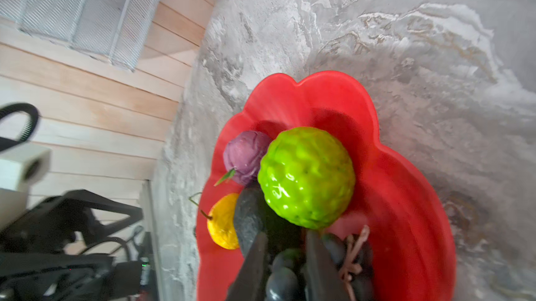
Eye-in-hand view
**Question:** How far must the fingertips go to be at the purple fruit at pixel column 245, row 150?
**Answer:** 124 millimeters

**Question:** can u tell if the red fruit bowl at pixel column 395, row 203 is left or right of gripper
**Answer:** right

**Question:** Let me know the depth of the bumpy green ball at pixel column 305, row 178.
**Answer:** 135 millimeters

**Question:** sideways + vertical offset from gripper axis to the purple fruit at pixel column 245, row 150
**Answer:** left by 36 millimeters, down by 29 millimeters

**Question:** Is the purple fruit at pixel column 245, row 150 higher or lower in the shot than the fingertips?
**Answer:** higher

